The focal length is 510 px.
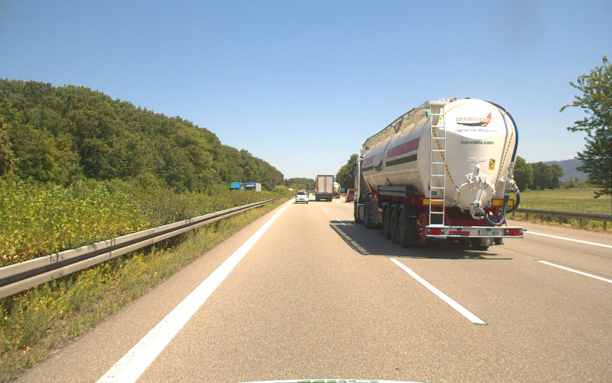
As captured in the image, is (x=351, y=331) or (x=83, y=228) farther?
(x=83, y=228)

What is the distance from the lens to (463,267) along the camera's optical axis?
10744 mm

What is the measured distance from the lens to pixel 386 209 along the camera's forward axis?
17.6m

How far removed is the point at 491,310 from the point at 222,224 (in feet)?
46.5

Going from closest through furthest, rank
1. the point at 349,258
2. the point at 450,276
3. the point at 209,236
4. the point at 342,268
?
the point at 450,276 → the point at 342,268 → the point at 349,258 → the point at 209,236

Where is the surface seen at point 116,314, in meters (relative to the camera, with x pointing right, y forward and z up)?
(-2.42, 6.41, -1.50)

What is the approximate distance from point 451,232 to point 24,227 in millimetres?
8013

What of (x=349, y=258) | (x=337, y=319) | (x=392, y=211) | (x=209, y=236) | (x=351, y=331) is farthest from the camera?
(x=392, y=211)

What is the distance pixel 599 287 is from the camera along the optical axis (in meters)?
8.58

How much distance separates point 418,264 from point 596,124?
23.8 metres

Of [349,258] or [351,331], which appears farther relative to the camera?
[349,258]

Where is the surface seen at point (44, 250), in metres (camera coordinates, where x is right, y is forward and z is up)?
(-3.10, 5.99, -0.68)

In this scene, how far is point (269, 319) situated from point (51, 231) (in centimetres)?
278

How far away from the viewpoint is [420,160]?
12740mm

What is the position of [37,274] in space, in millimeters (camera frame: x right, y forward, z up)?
(-3095, 5827, -923)

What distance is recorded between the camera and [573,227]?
2432cm

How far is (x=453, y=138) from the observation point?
11303 mm

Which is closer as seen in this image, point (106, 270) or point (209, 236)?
point (106, 270)

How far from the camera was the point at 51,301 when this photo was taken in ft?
17.6

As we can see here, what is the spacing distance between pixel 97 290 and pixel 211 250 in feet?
22.0

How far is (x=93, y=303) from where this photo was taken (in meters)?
6.54

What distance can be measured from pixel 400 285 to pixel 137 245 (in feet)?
15.4

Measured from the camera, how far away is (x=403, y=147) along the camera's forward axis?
14.7 metres
